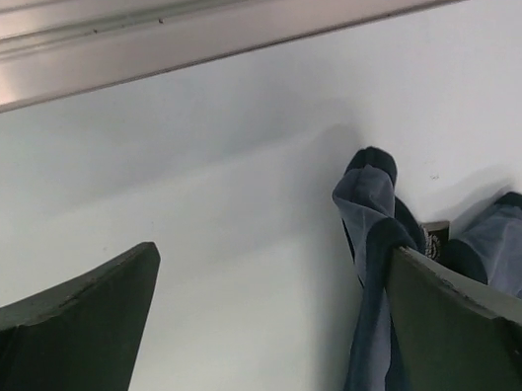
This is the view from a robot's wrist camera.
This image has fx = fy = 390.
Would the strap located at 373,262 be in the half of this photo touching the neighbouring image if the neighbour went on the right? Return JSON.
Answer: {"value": "yes"}
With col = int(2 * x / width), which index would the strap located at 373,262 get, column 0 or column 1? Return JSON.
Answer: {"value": "column 1"}
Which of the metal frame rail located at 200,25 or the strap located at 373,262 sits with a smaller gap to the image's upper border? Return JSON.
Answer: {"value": "the metal frame rail"}
